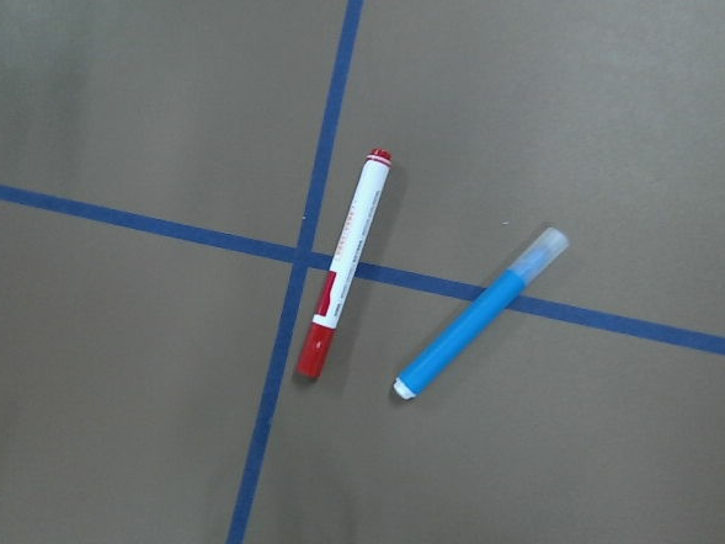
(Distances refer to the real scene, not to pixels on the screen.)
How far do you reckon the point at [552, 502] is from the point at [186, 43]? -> About 14.2 inches.
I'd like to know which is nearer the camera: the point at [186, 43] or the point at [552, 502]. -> The point at [552, 502].
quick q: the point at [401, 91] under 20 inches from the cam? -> Yep.
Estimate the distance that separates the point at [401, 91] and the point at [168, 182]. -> About 6.2 inches.
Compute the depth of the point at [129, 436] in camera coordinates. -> About 13.5 inches.
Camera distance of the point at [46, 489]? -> About 13.5 inches.
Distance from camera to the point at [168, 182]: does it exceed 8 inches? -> Yep.
